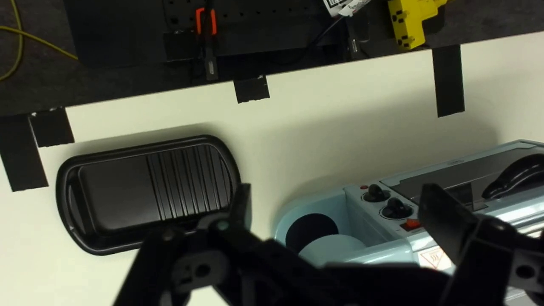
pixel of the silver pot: not found
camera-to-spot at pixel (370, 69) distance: 503 millimetres
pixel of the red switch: (411, 224)
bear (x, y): not found
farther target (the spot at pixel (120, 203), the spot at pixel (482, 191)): the spot at pixel (120, 203)
